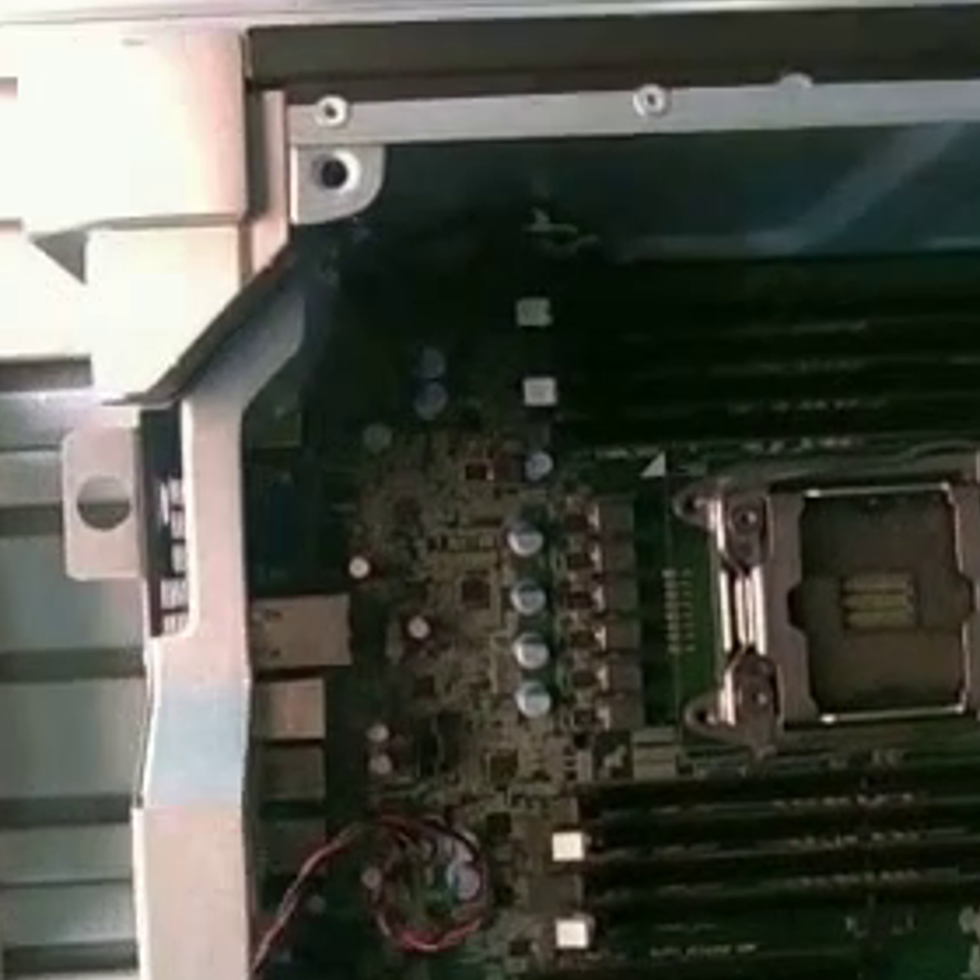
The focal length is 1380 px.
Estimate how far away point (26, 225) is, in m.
0.219
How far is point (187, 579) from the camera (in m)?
0.227
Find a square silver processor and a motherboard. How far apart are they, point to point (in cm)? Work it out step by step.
Square silver processor: pixel (873, 582), depth ≈ 36.2 cm
Motherboard: pixel (803, 621), depth ≈ 36.1 cm
Gap across the image ≈ 2.1 cm
Depth gap = 36.2 - 36.1 = 0.1 cm
Straight-line distance = √(gap across the image² + depth gap²) = √(2.1² + 0.1²) = 2.1 cm
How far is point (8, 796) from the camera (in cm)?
37.5
